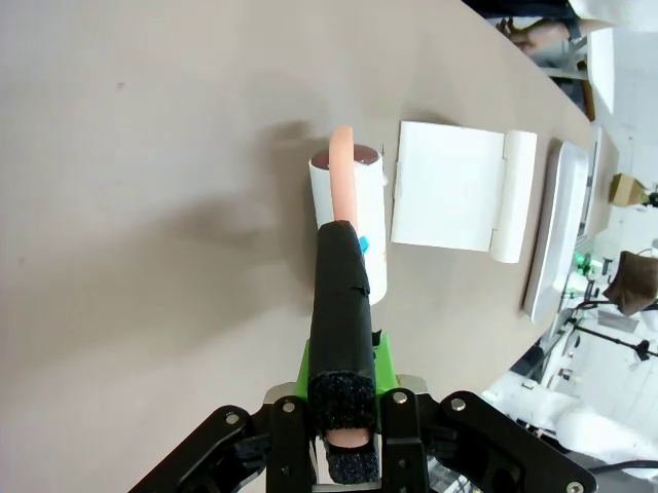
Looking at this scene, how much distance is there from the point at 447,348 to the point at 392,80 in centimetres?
34.6

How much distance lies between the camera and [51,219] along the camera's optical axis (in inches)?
5.48

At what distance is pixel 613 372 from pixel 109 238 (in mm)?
4252

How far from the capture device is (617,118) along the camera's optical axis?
2.804m

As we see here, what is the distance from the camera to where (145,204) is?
0.563ft

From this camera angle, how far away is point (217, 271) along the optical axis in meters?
0.213

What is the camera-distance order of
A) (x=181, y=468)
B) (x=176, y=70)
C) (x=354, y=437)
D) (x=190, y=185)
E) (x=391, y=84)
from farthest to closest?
(x=391, y=84), (x=190, y=185), (x=176, y=70), (x=354, y=437), (x=181, y=468)

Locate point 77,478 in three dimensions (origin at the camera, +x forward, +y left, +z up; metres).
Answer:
(0.174, 0.171, -0.141)

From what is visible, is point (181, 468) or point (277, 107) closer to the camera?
point (181, 468)

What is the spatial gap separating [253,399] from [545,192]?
59.9 cm

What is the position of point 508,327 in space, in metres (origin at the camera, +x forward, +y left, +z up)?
(0.645, -0.326, -0.116)

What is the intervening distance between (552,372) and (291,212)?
2.521 meters

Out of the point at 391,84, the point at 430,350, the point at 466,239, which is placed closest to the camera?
the point at 391,84

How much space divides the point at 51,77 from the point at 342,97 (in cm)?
18.1

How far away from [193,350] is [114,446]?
0.087 meters

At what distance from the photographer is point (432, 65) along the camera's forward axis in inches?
11.43

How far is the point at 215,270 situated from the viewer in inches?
8.35

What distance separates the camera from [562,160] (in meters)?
0.654

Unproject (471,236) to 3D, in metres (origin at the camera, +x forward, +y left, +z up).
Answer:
(0.298, -0.114, 0.024)

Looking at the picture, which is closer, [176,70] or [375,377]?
[375,377]

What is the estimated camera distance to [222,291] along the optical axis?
0.219m

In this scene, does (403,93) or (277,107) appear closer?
(277,107)

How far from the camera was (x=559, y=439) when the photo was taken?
77.5cm
